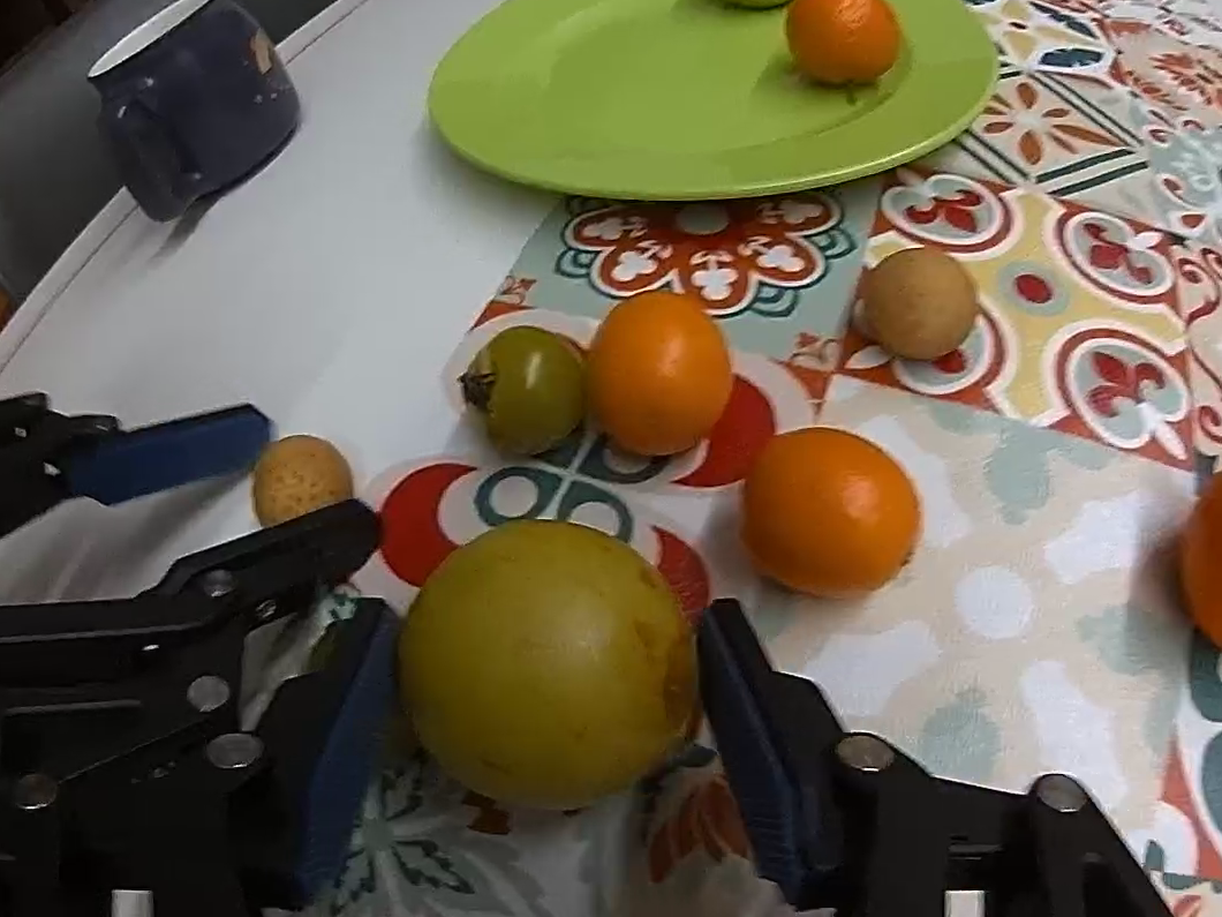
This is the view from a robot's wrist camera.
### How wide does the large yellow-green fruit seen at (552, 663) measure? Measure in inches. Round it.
2 inches

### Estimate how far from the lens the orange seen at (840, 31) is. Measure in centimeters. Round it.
20 centimeters

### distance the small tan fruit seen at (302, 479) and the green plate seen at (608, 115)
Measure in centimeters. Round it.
17 centimeters

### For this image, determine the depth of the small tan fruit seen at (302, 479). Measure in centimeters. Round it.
16 centimeters

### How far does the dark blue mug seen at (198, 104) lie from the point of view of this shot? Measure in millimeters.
266 millimeters

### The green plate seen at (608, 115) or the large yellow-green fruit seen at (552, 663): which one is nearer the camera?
the large yellow-green fruit

